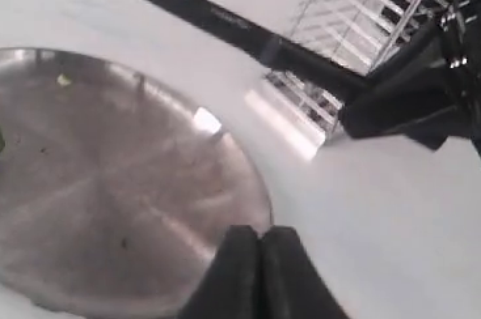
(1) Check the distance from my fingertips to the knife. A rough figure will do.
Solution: 27cm
